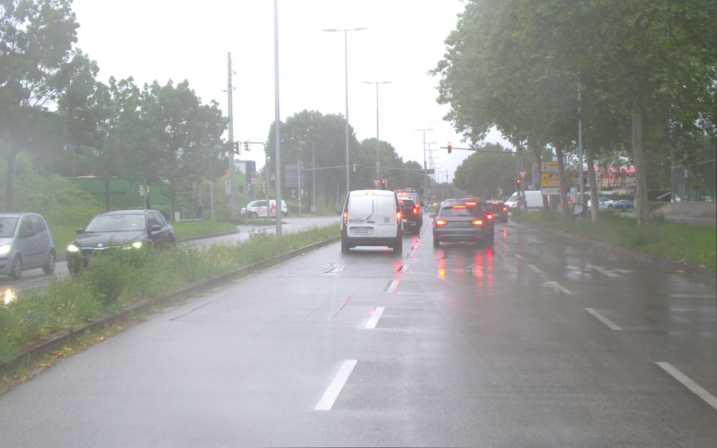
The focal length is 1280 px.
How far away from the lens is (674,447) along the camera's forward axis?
821 centimetres

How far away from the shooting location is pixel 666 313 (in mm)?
17774

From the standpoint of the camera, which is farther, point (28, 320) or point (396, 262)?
point (396, 262)

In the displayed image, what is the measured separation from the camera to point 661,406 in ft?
31.8

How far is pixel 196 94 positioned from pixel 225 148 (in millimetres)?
3688

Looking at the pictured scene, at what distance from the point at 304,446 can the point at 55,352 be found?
16.2 ft

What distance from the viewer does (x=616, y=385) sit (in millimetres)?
10866

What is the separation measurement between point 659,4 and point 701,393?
19131 millimetres

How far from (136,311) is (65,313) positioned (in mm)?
1955

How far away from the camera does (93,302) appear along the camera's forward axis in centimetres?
1454

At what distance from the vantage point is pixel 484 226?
4094 cm

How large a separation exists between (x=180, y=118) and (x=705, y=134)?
41.1 meters

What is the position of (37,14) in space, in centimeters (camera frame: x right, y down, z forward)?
(-1150, -736, 4617)

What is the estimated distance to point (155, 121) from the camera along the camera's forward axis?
62.9 m

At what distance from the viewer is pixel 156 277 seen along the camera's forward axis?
17.9 meters

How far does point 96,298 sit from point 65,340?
5.89 feet

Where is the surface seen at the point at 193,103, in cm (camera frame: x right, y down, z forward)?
(-967, -686, 7619)

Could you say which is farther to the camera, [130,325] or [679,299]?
[679,299]

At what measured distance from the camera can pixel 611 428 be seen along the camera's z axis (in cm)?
893

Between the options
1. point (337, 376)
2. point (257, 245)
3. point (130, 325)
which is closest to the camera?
point (337, 376)

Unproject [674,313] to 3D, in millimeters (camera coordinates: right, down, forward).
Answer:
(4402, 1283, 17664)

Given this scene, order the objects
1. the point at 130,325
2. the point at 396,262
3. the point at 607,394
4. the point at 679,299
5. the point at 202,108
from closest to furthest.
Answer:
1. the point at 607,394
2. the point at 130,325
3. the point at 679,299
4. the point at 396,262
5. the point at 202,108
